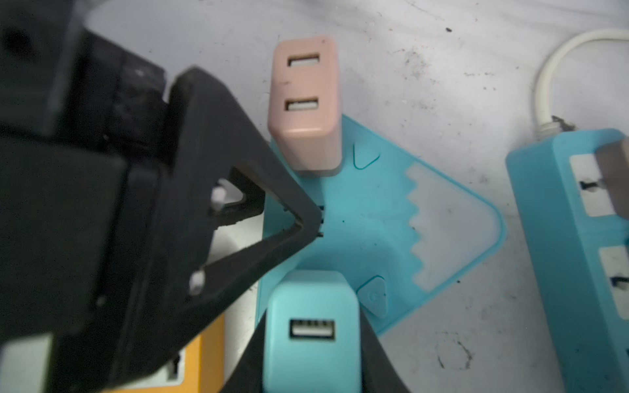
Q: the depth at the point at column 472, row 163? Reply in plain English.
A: Maybe 16.0 centimeters.
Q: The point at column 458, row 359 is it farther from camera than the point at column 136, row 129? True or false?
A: True
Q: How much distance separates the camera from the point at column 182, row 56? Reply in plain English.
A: Estimated at 17.4 centimeters.
